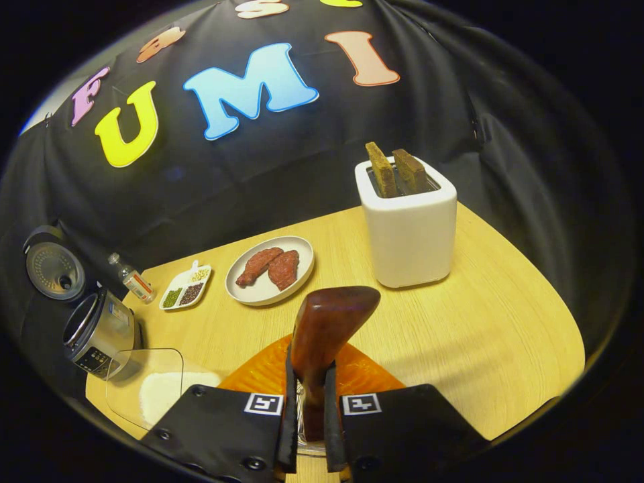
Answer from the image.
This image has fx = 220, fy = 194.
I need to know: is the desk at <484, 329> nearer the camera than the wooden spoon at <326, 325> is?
no

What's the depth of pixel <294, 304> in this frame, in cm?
Around 34.3 centimeters.

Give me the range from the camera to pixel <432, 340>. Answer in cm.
It's about 21.3 centimeters away.

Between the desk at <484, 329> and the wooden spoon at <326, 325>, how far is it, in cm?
Somewhere around 25.3 centimeters.

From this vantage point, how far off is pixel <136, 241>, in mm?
Estimated at 617 millimeters.

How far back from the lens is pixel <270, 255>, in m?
It's 0.465 meters away.

